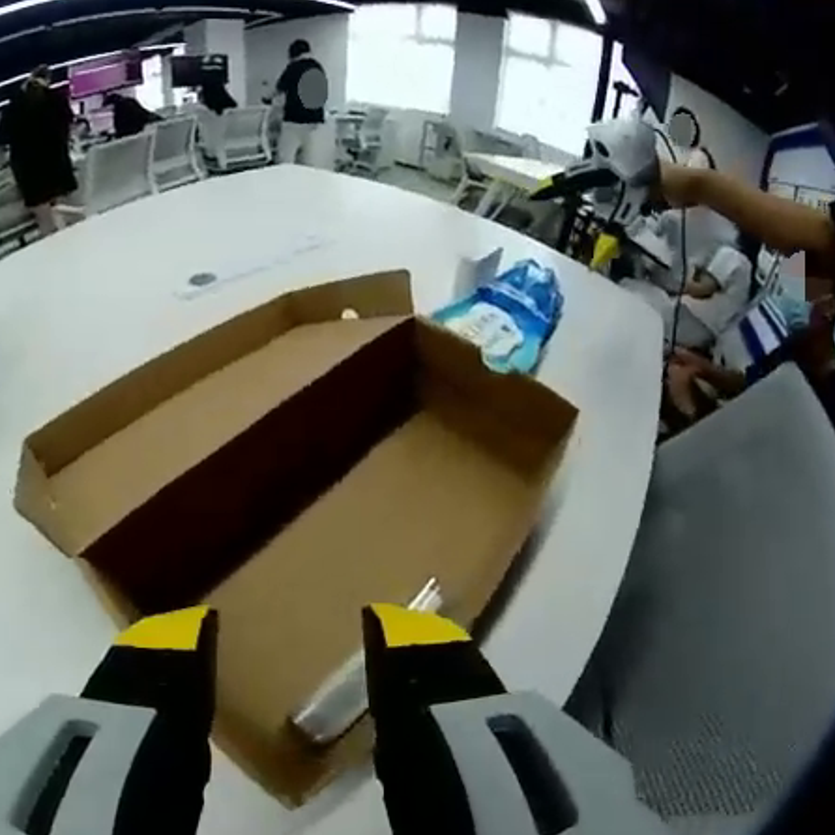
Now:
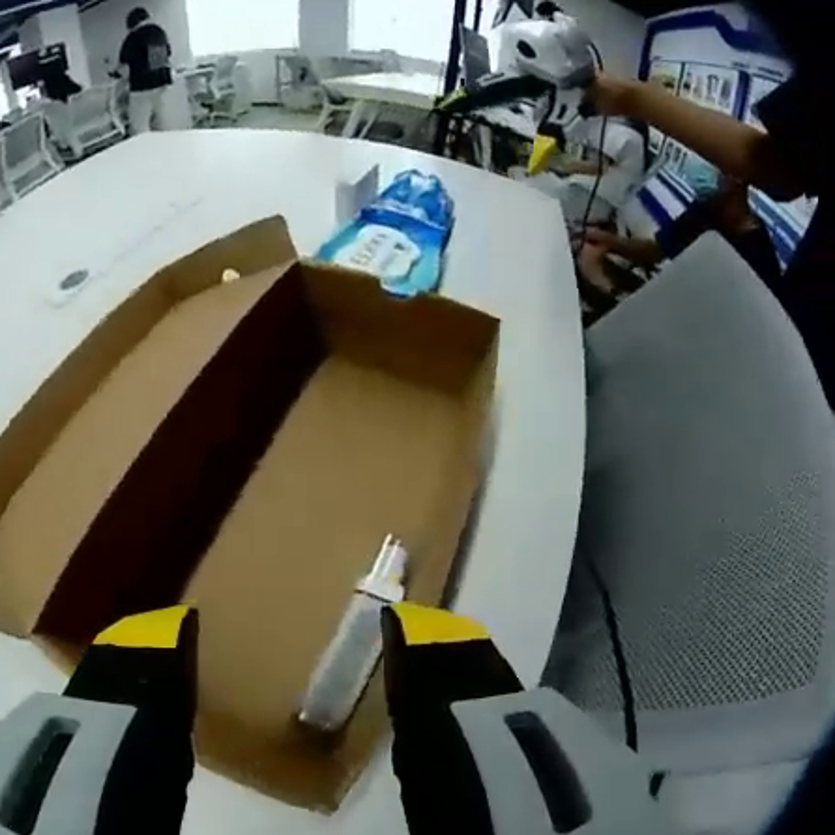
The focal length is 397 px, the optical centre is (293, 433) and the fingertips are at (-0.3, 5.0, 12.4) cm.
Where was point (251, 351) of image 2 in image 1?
[355, 383]
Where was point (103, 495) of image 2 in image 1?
[180, 469]
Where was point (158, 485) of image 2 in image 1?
[238, 474]
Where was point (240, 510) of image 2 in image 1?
[302, 522]
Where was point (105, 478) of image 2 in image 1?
[187, 456]
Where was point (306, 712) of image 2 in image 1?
[302, 718]
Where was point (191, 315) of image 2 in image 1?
[306, 339]
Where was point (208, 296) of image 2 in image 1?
[325, 327]
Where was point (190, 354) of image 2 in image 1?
[296, 371]
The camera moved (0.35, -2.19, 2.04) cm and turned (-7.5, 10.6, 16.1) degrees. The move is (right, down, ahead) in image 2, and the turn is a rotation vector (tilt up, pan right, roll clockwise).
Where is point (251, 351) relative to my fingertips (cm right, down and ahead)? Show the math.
Match in image 1: (355, 383)
Lens distortion: small
Corrected for the turn = (355, 383) rotated by (7.5, -10.6, -16.1) degrees = (259, 325)
Disparity in y = 325 - 351 = -26 px
Pixels from centre = 325 - 433 = -108 px
Depth = (focal length × move down - pixels from centre × move ahead) / disparity = (397 × (-2.19) - (-108) × 2.04) / (-26) = (-869.43 - (-220.32)) / (-26) = -649.11 / (-26) = 25.0 cm
Right of the camera = (x - centre x) × depth / focal length = (251 - 293) × 25.0 / 397 = -2.6 cm
Down from the camera = (y - centre y) × depth / focal length = (351 - 433) × 25.0 / 397 = -5.2 cm
From the fingertips = (right, down, depth) - fingertips = (-2.6, -5.2, 25.0) - (-0.3, 5.0, 12.4) = (-2.3, -10.2, 12.6) cm
Between the fingers? no
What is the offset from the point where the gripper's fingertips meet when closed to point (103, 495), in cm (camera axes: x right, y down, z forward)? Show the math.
Match in image 1: (180, 469)
Lens distortion: too large to triangulate
Estimated depth ≈ 17.3 cm
Right of the camera ≈ -9.1 cm
Down from the camera ≈ 3.0 cm
From the fingertips = (right, down, depth) - fingertips = (-9.1, 3.0, 17.3) - (-0.3, 5.0, 12.4) = (-8.8, -2.0, 4.9) cm
Between the fingers? no
